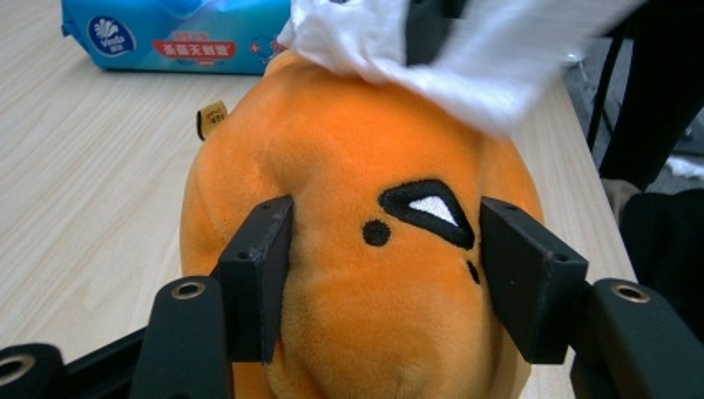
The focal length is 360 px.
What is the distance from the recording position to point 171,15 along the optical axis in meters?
0.24

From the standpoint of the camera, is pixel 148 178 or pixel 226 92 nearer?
pixel 148 178

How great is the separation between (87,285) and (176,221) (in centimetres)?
4.9

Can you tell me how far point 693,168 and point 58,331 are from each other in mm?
1479

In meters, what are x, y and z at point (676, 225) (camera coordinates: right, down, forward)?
(0.247, 0.019, 0.272)

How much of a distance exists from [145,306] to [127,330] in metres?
0.01

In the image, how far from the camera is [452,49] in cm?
10.4

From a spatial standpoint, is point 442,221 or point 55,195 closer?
point 442,221

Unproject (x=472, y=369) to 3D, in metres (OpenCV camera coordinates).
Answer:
(0.024, 0.034, 0.072)

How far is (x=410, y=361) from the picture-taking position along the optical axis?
0.07 metres

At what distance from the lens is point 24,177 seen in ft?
0.71

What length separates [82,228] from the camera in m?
0.19

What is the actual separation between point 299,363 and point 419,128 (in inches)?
2.66

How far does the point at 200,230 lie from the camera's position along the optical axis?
98 mm

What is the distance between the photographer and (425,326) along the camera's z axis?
0.07 meters

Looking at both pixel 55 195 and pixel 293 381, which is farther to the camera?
pixel 55 195

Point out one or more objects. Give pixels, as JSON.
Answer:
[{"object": "small yellow tag", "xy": [211, 118]}]

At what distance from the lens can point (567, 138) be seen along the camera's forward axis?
0.23 metres
